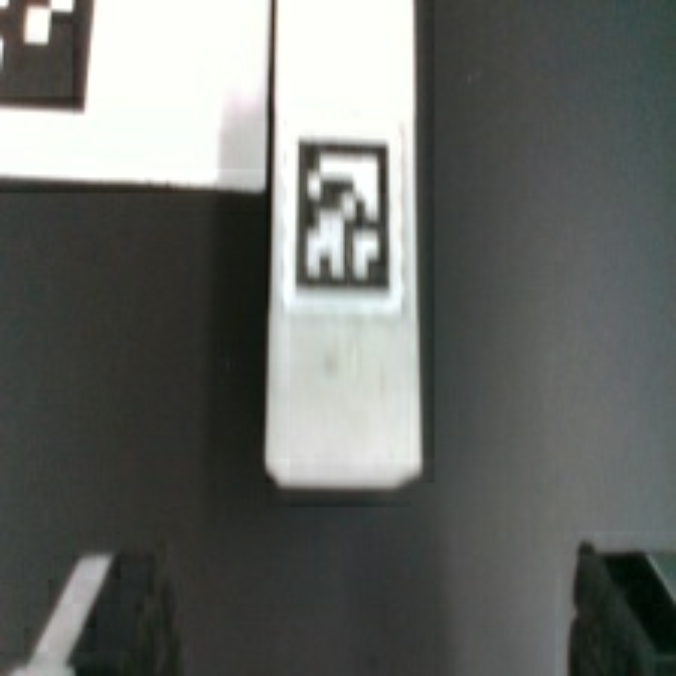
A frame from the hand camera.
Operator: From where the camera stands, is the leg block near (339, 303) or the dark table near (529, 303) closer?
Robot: leg block
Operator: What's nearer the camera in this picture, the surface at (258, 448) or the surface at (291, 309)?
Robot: surface at (291, 309)
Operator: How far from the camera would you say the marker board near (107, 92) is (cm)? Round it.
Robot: 13
